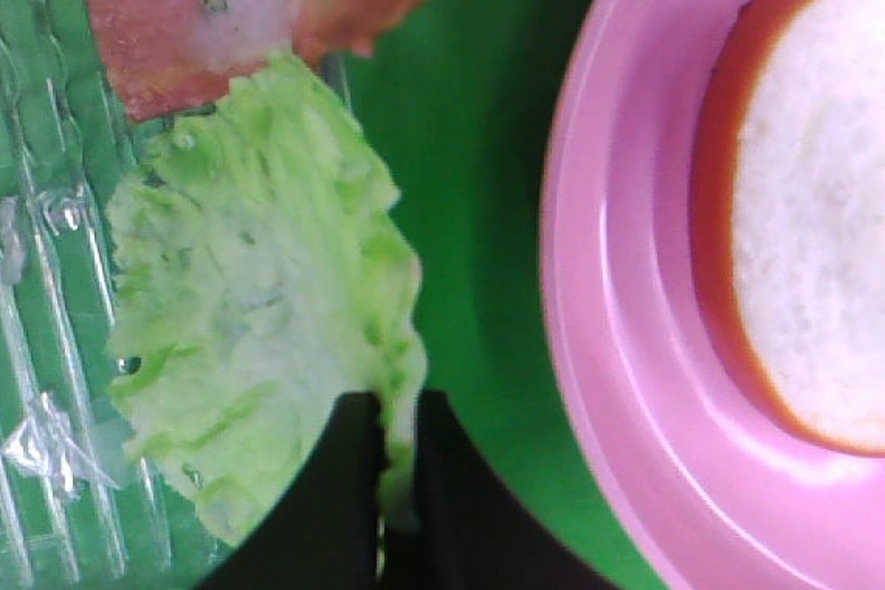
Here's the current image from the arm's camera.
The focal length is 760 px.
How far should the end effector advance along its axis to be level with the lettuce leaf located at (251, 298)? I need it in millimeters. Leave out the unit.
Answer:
29
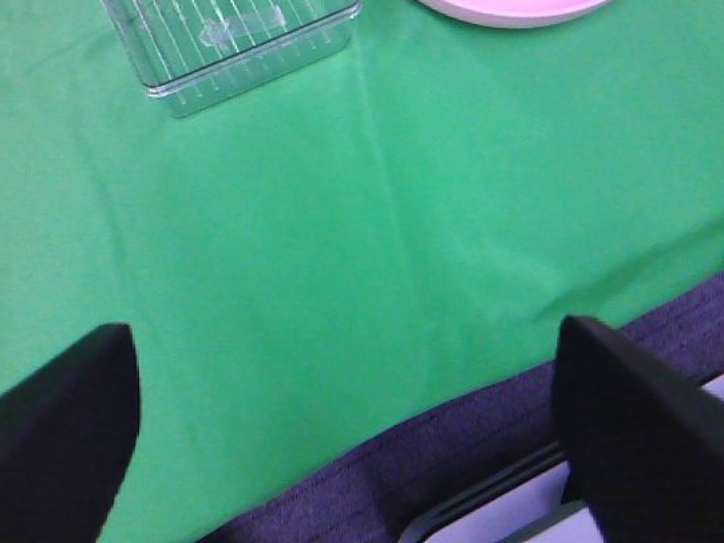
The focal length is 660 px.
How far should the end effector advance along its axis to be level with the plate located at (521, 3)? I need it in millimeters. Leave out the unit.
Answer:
340
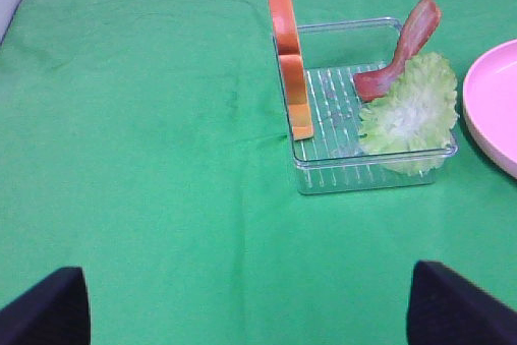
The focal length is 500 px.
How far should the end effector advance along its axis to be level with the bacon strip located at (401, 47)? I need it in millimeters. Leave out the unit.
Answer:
405
